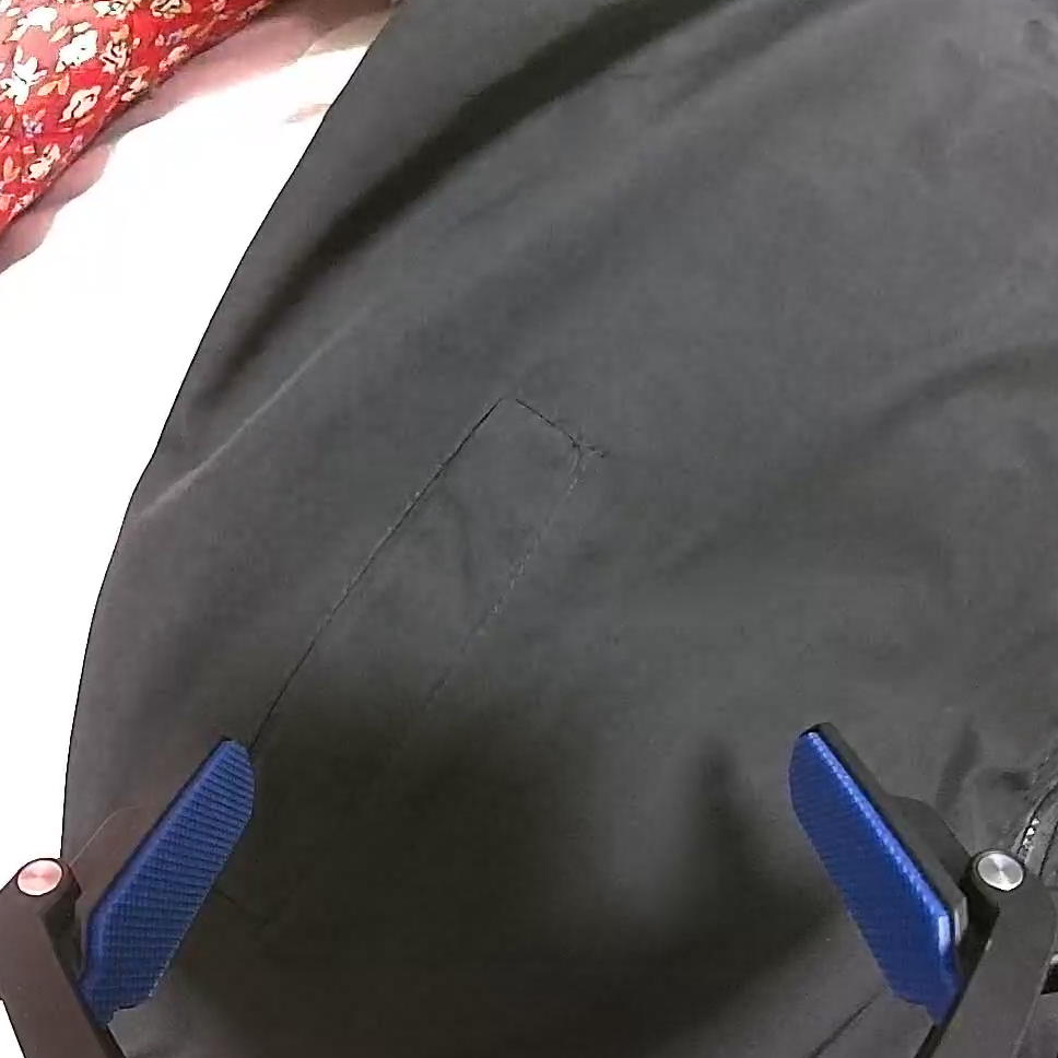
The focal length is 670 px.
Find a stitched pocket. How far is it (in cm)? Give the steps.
Location: (455, 556)
Opposite edges: (324, 622), (438, 690)
Span in pixels = √((438 - 324)² + (690 - 622)²) = 133 px
Real span ≈ 3.7 cm
Distance = focal length · real span / span in pixels = 670 · 3.7 / 133 = 18.6 cm
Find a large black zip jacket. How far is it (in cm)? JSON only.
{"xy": [721, 339], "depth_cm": 18.8}
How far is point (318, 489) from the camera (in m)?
0.186
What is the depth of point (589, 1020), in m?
0.161
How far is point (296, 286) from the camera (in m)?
0.196
